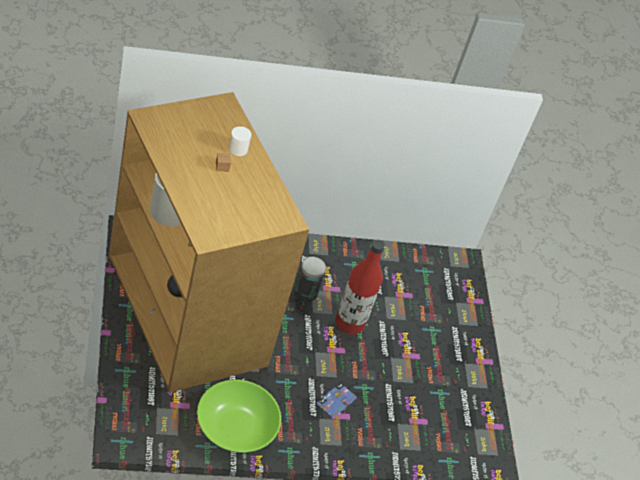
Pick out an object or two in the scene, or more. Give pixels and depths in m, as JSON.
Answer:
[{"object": "bowl", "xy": [239, 416], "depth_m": 3.041}, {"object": "jar", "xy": [309, 279], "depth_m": 3.227}]

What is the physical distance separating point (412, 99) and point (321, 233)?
0.526m

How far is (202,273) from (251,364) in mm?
445

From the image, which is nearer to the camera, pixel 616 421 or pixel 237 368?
pixel 237 368

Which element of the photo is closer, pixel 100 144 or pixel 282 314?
pixel 282 314

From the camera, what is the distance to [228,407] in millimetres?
3050

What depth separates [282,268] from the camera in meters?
2.849

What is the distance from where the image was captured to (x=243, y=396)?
306.1 centimetres

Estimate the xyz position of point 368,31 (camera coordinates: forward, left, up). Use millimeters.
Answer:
(5330, -193, 830)

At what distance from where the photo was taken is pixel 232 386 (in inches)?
120.19

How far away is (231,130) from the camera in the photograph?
291.6cm

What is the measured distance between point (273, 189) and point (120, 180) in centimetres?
41.8

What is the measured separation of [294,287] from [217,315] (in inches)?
17.51

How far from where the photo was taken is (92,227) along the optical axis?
14.461ft

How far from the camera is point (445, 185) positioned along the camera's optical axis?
341.2cm

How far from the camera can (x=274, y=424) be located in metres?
3.014

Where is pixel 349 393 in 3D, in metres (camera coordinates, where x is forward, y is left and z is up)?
(3.147, -0.069, -0.361)

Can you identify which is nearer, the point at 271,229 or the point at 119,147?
the point at 271,229
